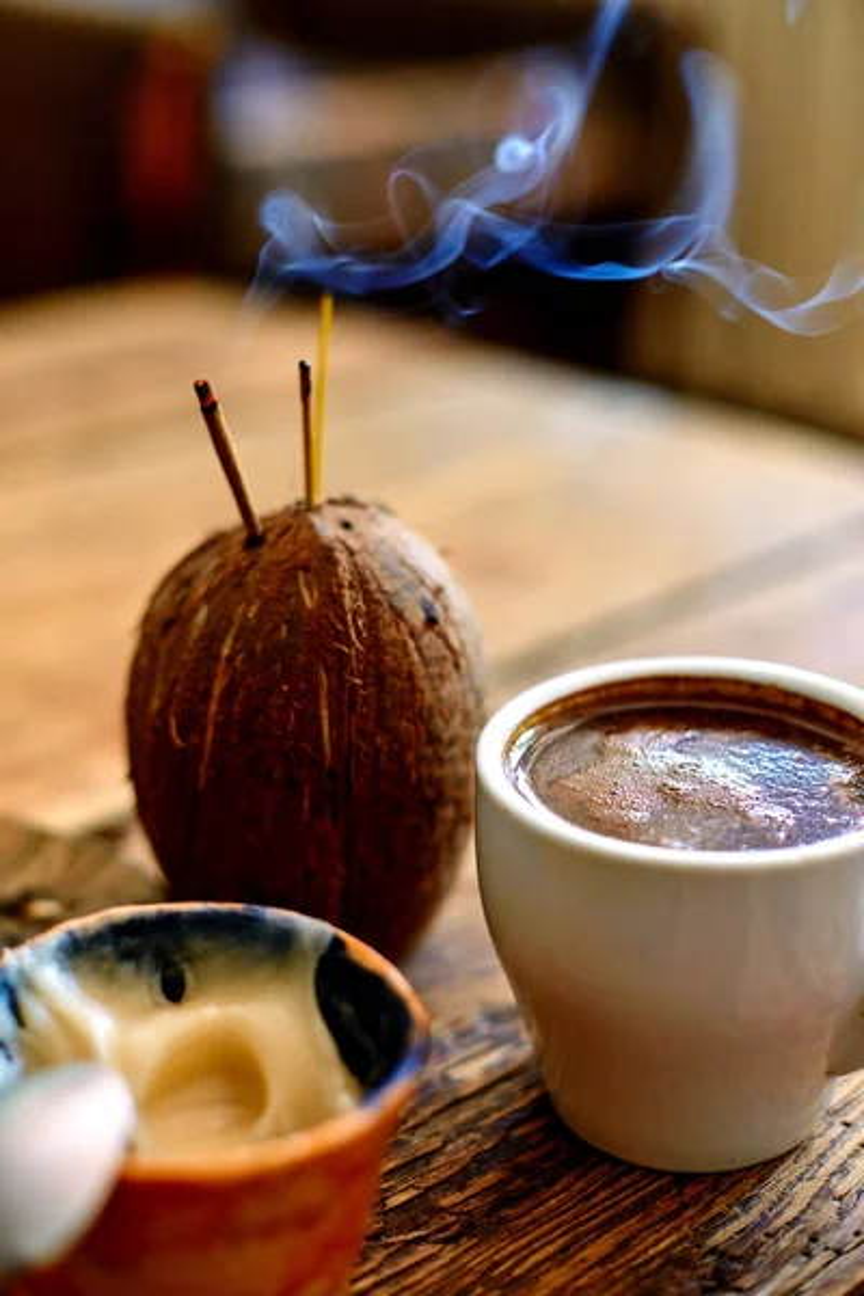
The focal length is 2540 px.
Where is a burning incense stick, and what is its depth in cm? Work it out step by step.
Location: (322, 381)
Endpoints: (316, 497), (327, 292)
Apparent span = sqrt((327 - 316)**2 + (497 - 292)**2) = 205 px
Physical span ~ 5.2 cm
Distance = focal length * physical span / apparent span = 2540 * 5.2 / 205 = 64.4 cm
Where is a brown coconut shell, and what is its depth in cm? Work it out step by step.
Location: (312, 720)
Endpoints: (294, 508), (329, 919)
Apparent span = sqrt((329 - 294)**2 + (919 - 508)**2) = 412 px
Physical span ~ 10.3 cm
Distance = focal length * physical span / apparent span = 2540 * 10.3 / 412 = 63.5 cm
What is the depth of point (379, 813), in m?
0.64
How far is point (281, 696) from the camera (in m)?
0.63
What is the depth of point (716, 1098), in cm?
58.2
